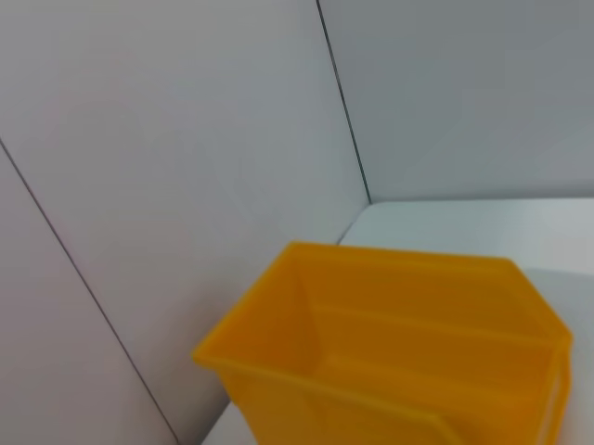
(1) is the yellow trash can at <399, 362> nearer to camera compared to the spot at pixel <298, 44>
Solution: Yes
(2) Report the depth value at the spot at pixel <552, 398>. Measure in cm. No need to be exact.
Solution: It's roughly 36 centimetres from the lens.
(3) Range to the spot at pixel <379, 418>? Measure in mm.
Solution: Somewhere near 324 millimetres.
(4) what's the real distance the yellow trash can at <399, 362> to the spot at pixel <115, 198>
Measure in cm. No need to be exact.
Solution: Somewhere around 26 centimetres.
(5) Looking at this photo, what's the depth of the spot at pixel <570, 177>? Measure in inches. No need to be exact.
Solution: Its depth is about 25 inches.
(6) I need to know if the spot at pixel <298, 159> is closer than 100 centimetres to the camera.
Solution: Yes
